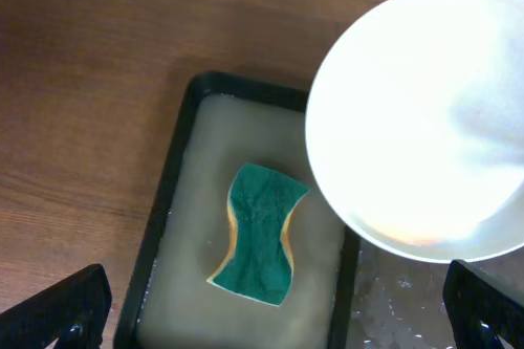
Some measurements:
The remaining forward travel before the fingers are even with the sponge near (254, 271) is 14.9 centimetres.
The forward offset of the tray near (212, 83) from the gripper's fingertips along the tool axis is 28.0 centimetres.
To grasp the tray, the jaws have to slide left.
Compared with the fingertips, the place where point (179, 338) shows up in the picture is lower.
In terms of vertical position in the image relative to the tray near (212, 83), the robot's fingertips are further down.
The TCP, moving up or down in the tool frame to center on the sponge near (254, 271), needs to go 14.1 centimetres down.
